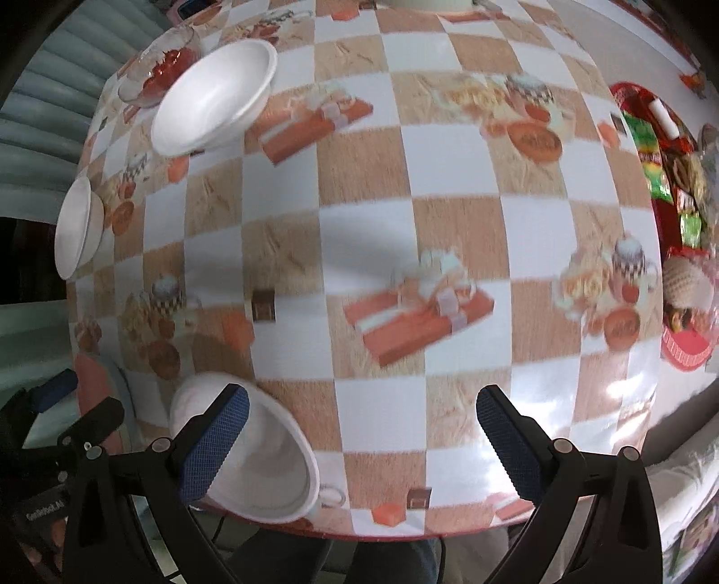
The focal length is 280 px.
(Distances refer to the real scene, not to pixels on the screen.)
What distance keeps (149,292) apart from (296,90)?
260 millimetres

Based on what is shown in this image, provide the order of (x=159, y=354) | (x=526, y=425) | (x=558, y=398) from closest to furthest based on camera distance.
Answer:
(x=526, y=425) → (x=558, y=398) → (x=159, y=354)

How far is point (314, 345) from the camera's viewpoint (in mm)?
216

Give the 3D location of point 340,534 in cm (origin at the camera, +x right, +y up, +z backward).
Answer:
(-2.1, -25.4, -22.4)

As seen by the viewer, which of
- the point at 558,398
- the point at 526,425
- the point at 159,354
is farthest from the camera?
the point at 159,354

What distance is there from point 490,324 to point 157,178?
1.206 feet

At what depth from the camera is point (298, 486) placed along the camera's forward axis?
217 millimetres

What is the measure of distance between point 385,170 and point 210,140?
168 millimetres

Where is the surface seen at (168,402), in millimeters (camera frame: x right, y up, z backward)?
(-217, -112, -244)

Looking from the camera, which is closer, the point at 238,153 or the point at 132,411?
the point at 238,153

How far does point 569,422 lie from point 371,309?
0.715ft

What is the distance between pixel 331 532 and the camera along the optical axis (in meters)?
0.225

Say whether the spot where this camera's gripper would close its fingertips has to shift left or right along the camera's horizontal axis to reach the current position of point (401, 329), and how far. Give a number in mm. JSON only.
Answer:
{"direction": "right", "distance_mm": 31}

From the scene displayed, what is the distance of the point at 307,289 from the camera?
214 mm

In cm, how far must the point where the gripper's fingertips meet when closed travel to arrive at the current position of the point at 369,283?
9.4

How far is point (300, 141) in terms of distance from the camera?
0.207 meters

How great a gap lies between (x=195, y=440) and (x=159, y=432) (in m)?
0.300

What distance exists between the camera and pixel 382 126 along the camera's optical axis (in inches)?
7.74

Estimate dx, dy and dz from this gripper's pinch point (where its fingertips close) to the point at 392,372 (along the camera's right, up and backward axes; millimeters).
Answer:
(24, -16, -79)

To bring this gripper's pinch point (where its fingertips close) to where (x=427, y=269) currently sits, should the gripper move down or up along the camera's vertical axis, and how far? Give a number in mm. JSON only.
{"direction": "up", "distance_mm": 62}

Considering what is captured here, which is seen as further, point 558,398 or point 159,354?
point 159,354

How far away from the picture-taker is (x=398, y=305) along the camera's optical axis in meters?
0.205

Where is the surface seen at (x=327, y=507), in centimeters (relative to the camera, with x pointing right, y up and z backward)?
(-3.2, -20.8, -22.4)

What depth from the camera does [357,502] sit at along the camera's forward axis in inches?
8.62

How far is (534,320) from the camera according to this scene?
190 millimetres

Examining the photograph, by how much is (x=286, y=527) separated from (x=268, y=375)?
7.71 inches

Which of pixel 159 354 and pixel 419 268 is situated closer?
pixel 419 268
